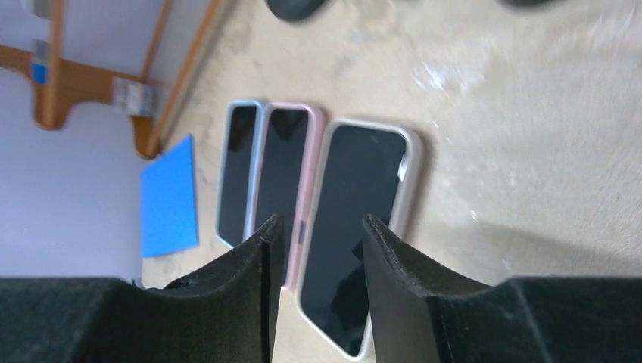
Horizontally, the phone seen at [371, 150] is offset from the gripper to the right.
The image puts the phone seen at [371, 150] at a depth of 20 cm.
